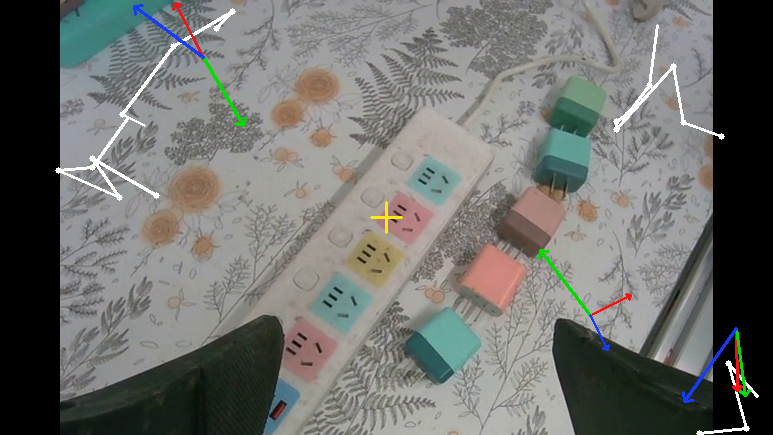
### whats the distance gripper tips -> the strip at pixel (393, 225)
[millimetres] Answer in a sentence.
The strip at pixel (393, 225) lies roughly 204 mm from the fingertips.

